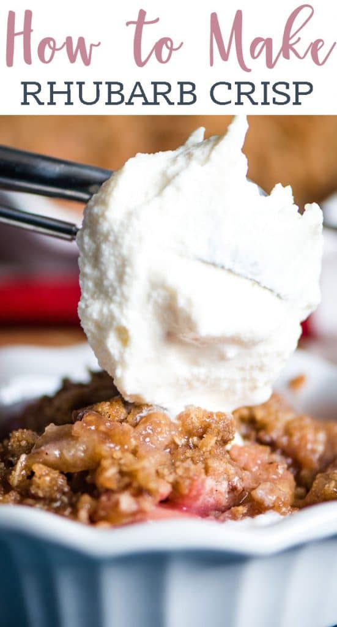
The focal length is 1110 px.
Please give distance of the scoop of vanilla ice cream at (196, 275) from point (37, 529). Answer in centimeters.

Looks like 6.4 centimetres.

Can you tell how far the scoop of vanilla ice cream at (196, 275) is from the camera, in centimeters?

That's 24.0 centimetres.

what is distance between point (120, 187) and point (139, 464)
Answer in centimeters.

Best guess: 6.0 centimetres.

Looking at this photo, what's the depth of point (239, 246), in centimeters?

24.2 centimetres or so.

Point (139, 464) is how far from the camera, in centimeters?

Depth: 23.1 centimetres.

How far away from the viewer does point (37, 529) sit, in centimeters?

I'd say 21.6 centimetres.

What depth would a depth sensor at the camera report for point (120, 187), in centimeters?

It's roughly 24.3 centimetres from the lens.

